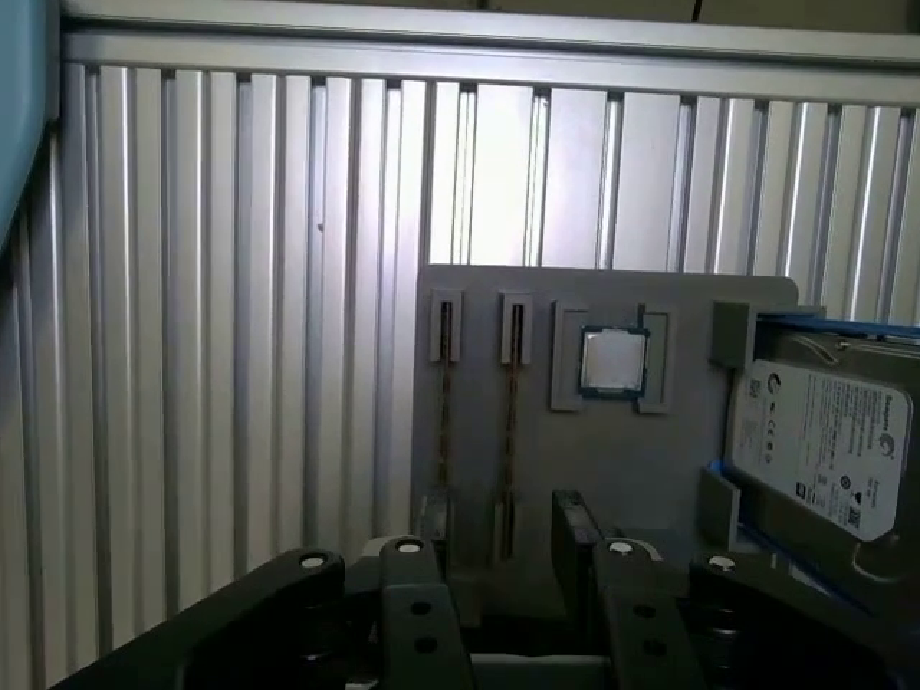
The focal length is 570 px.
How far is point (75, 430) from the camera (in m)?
0.32
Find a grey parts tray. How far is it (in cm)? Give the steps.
Location: (634, 456)
Edges: (414, 436), (721, 448)
Span in the image = sqrt((721 - 414)**2 + (448 - 436)**2) = 307 px
Real span ~ 17.1 cm
Distance = focal length * real span / span in the image = 570 * 17.1 / 307 = 31.7 cm
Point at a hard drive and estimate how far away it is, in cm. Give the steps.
Location: (822, 449)
Edges: (822, 322), (822, 582)
Span in the image = 582 - 322 = 260 px
Real span ~ 10.7 cm
Distance = focal length * real span / span in the image = 570 * 10.7 / 260 = 23.5 cm
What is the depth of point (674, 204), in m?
0.31
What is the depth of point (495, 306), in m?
0.30
